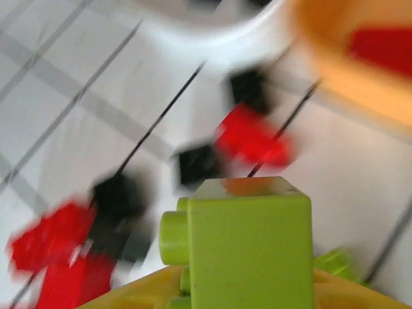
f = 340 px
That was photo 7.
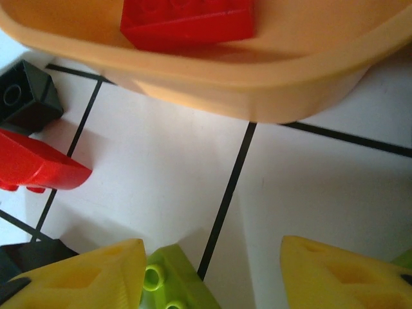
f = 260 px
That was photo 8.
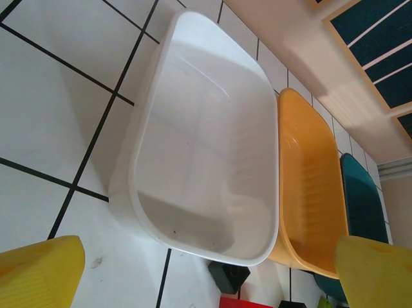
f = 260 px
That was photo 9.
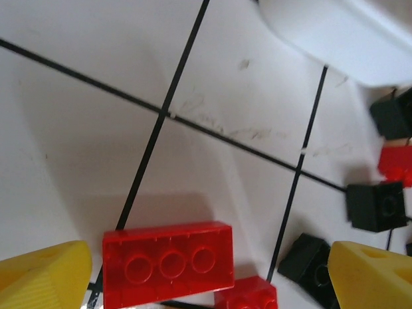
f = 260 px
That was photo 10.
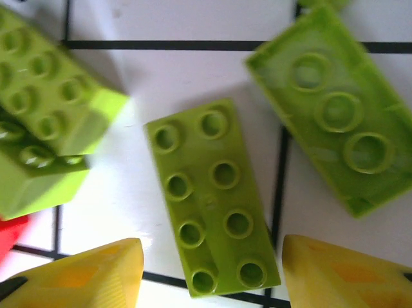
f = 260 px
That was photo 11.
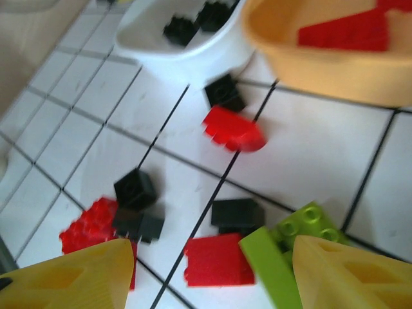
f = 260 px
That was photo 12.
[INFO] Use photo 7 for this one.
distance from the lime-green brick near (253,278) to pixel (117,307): 33 mm
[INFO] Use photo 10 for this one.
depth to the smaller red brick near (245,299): 141 mm
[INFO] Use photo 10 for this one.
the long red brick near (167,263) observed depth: 127 mm
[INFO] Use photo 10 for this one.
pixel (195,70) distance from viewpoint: 161 mm
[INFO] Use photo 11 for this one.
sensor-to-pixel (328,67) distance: 84 mm
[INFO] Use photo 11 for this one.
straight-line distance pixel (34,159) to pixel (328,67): 107 mm
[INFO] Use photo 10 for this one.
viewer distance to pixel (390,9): 221 mm
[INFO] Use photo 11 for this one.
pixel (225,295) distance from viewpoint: 104 mm
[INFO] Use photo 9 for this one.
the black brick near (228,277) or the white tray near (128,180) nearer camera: The white tray
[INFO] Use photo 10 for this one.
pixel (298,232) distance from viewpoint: 178 mm
